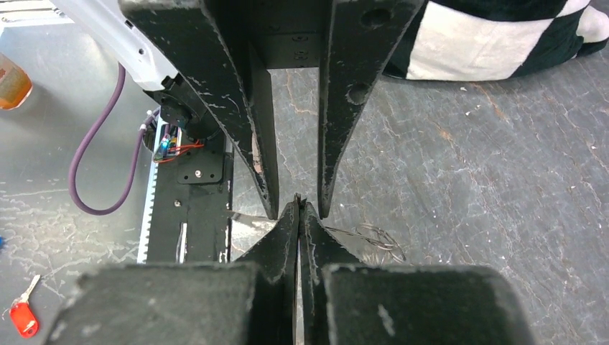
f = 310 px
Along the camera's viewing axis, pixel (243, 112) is 0.116 m out.
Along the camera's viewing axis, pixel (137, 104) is 0.527 m out.
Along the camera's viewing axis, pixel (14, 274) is 0.431 m out.
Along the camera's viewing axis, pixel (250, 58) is 0.119 m out.
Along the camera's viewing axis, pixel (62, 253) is 0.438 m out.
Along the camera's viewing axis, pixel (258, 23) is 0.109 m out.
